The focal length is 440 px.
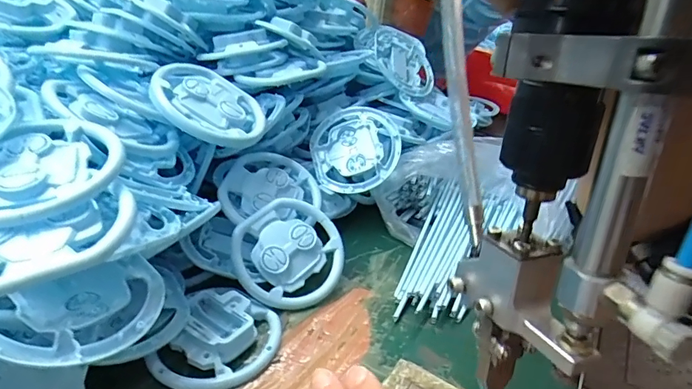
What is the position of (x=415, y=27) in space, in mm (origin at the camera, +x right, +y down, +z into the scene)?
(115, -276, 739)

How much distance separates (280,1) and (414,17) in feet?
0.840

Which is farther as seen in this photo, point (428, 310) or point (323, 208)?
point (323, 208)

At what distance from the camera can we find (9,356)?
0.212 meters

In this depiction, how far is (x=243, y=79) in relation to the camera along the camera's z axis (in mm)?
477

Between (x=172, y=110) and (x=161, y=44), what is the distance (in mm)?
145

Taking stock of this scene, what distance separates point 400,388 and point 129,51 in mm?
412

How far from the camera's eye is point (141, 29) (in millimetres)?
458

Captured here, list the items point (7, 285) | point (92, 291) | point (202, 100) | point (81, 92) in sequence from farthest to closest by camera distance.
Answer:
point (202, 100) → point (81, 92) → point (92, 291) → point (7, 285)

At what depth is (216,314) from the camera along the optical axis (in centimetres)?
36.6

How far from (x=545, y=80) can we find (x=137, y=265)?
266 mm

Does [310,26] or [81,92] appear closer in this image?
[81,92]

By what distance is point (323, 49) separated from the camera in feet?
1.947

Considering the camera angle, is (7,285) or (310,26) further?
(310,26)

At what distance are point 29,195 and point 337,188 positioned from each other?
297mm

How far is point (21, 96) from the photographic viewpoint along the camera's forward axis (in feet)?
1.091

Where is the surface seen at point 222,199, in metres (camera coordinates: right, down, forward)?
(-0.118, 0.005, 0.423)

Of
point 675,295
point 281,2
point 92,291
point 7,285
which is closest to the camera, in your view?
point 675,295

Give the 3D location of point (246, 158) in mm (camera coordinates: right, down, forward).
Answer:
(-105, -38, 466)

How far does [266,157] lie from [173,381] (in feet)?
0.782

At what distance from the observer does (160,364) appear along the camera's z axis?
1.065ft

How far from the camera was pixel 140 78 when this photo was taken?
1.377ft

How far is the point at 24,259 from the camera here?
0.224m
